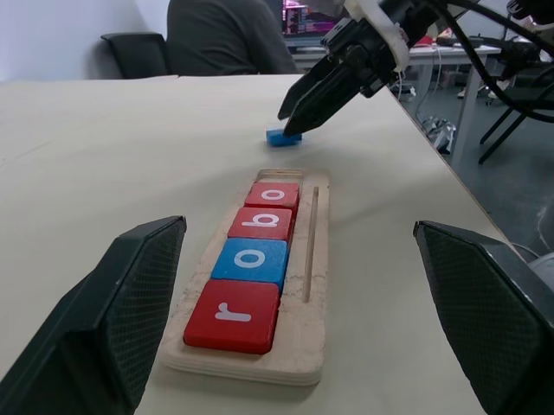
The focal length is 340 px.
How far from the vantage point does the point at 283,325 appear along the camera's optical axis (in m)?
0.123

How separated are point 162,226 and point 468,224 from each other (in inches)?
6.89

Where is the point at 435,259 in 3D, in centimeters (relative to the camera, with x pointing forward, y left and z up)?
(9.1, -4.3, -1.3)

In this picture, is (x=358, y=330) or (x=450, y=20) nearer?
(x=358, y=330)

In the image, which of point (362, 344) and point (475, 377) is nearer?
point (475, 377)

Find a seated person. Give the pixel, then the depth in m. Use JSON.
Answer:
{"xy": [230, 35], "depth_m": 0.942}

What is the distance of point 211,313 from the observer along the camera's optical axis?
0.123 metres

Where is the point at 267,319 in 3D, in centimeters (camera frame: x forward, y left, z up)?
(12.1, 0.2, -3.8)

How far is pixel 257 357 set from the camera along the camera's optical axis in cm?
11.3

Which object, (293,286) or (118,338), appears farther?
(293,286)

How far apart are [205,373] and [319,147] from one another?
8.53 inches

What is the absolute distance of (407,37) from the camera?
0.777 ft

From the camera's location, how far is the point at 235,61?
96.2 centimetres

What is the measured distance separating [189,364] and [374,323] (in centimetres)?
7.0

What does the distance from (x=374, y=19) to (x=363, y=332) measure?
205 millimetres

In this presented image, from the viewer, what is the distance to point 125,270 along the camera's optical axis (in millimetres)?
65

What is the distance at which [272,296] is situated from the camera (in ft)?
0.425

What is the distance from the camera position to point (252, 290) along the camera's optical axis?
13.2 centimetres
